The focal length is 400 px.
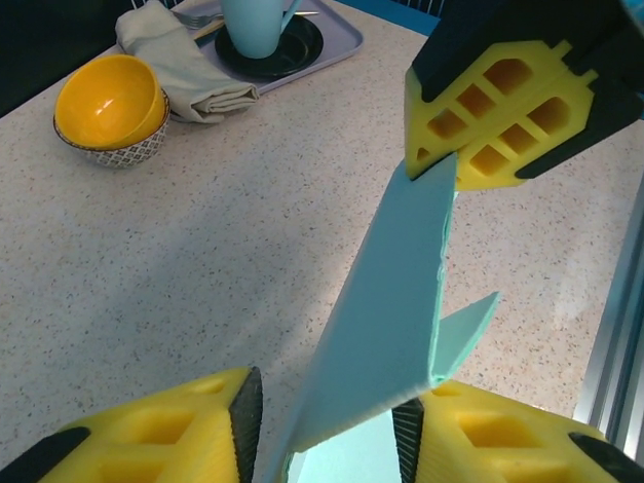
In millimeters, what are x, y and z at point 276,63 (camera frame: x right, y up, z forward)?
(-62, 245, 548)

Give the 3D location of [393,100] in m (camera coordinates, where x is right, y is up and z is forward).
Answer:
(0.096, 0.188, 0.532)

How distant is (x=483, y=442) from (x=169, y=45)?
1.895 ft

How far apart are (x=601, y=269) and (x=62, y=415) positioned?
0.523 m

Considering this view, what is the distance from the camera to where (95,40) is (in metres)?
0.554

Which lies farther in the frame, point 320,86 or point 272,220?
point 320,86

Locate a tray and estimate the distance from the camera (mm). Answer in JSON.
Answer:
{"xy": [333, 47], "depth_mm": 576}

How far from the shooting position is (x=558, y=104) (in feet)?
0.382

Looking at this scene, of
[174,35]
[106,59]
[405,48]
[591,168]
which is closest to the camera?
[106,59]

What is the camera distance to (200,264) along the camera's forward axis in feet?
1.310

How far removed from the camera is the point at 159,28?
1.771 feet

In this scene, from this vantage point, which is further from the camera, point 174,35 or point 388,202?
point 174,35

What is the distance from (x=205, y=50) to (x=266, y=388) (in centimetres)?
46.7

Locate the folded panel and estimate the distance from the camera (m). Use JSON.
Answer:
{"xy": [392, 294], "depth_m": 0.102}

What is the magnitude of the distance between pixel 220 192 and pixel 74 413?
0.247m

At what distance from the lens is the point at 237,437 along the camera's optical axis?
7.1cm

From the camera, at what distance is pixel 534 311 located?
38.5 cm

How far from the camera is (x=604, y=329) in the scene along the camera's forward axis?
377 millimetres

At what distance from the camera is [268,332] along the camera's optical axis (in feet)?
1.202
